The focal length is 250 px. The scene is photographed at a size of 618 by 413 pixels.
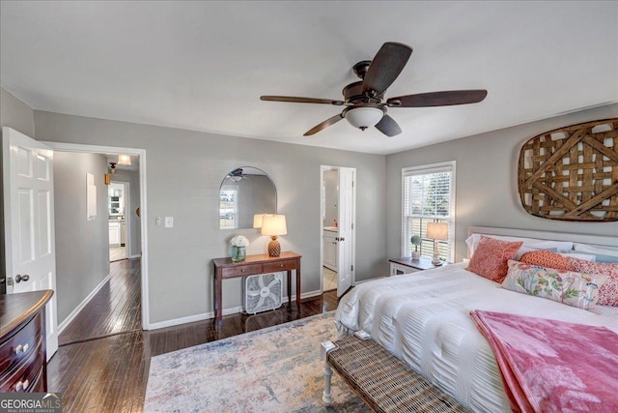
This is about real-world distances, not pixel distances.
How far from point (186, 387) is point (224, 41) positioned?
249 centimetres

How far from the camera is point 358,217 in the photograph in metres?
4.39

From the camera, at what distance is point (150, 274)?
2.93m

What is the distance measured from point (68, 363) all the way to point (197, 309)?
3.90 feet

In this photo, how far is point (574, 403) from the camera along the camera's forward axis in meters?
1.02

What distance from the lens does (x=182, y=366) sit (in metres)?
2.28

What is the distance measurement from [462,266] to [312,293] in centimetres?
212

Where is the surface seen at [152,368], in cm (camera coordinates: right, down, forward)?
(-139, 143, 224)

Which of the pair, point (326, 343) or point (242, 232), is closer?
point (326, 343)

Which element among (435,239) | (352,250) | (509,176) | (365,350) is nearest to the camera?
(365,350)

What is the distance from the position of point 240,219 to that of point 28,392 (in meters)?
2.37

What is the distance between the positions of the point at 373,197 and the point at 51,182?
13.8 feet

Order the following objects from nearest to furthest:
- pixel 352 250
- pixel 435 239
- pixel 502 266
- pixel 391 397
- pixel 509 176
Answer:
pixel 391 397, pixel 502 266, pixel 509 176, pixel 435 239, pixel 352 250

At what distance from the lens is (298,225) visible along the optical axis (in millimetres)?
3842

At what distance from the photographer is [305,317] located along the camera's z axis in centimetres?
323

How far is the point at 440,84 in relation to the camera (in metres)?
1.94

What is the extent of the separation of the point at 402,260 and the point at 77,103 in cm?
415

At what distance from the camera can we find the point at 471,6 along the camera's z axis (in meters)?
1.19

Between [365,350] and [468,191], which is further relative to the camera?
[468,191]

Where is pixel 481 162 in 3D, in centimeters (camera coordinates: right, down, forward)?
(221, -57, 324)

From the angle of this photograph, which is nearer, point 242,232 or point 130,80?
point 130,80

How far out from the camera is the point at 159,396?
6.30 ft

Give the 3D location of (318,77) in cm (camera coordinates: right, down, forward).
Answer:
(7, -93, 184)
